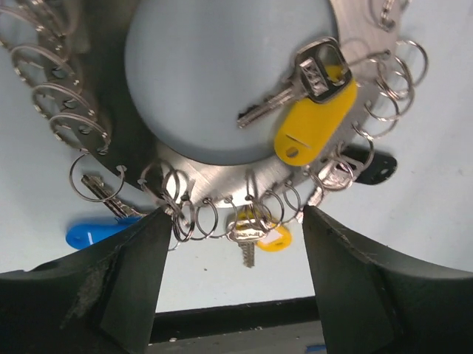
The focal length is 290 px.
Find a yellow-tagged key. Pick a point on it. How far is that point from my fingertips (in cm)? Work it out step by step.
Where the fingertips would meet: pixel (235, 213), depth ≈ 14.9 cm
Yellow-tagged key: pixel (309, 125), depth ≈ 13.5 cm
Forward = object depth - fingertip depth = 13.5 - 14.9 = -1.4 cm
Right of the fingertips ≈ 3.5 cm
Down from the fingertips ≈ -4.3 cm
Straight-line distance = √(forward² + right² + down²) = √((-1.4)² + 3.5² + (-4.3)²) = 5.7 cm
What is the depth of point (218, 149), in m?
0.142
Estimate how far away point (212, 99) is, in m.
0.125
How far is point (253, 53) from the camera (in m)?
0.118
